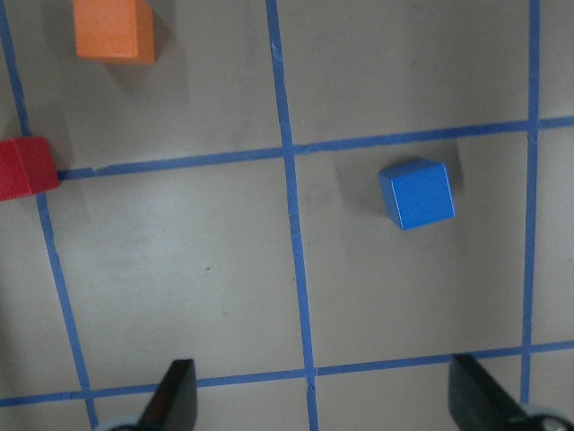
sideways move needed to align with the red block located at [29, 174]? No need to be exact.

0.24m left

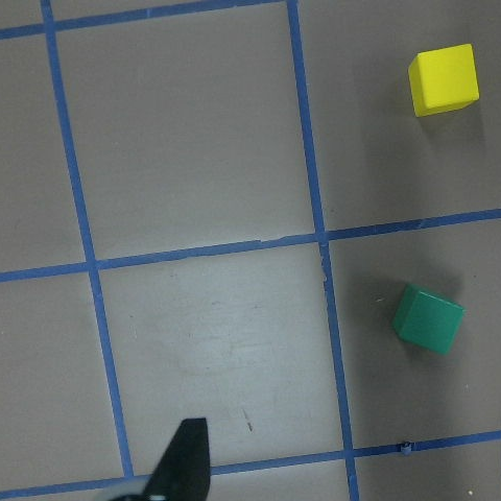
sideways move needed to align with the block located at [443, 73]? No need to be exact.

0.10m right

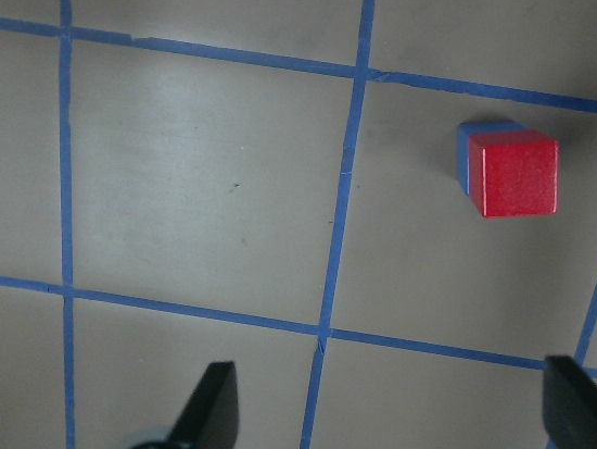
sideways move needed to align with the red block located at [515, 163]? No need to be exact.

0.09m right

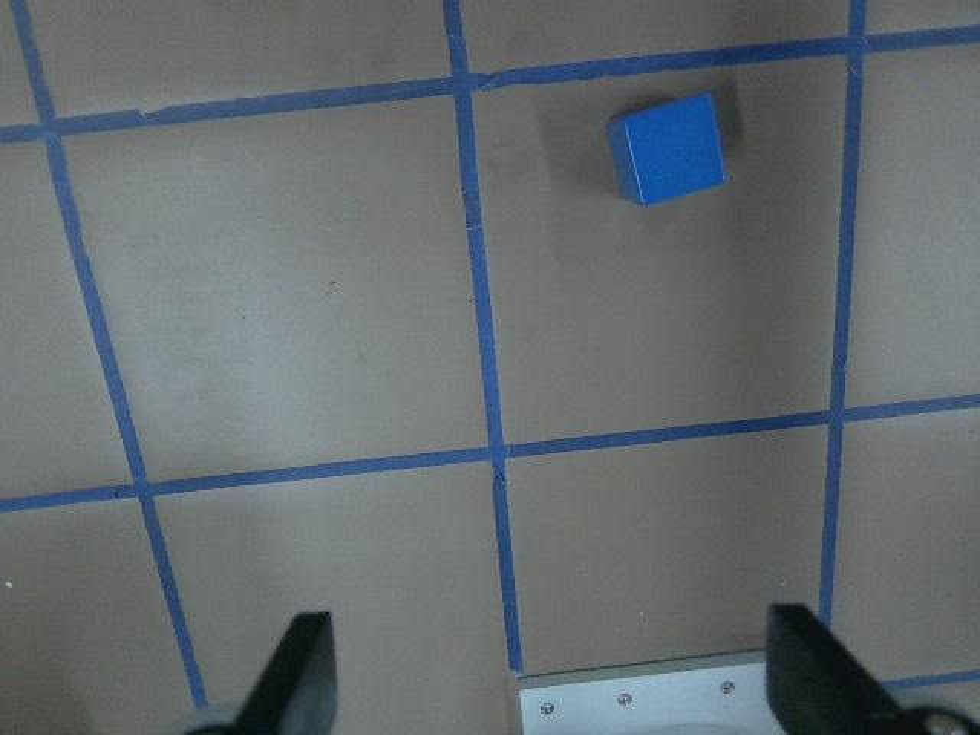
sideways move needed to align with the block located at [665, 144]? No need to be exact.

0.08m right

